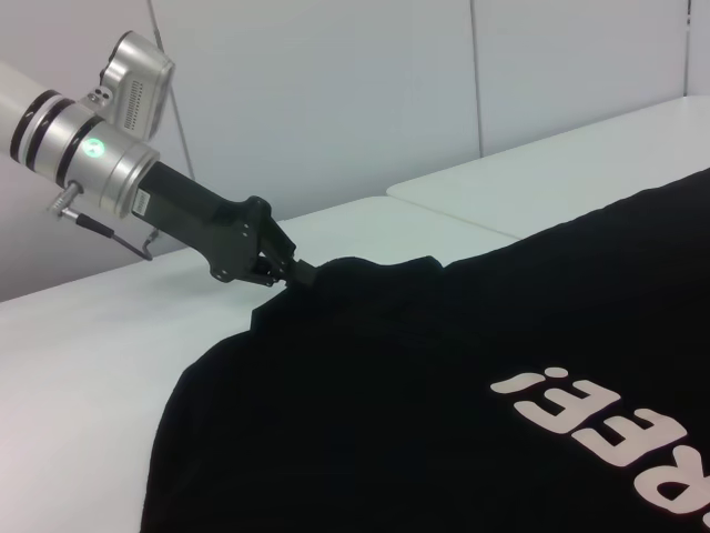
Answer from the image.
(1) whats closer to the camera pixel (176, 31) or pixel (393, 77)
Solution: Pixel (176, 31) is in front.
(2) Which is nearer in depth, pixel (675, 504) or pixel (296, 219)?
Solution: Pixel (675, 504), I think.
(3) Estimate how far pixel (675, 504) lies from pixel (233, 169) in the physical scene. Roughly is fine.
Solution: It comes to 25 inches.
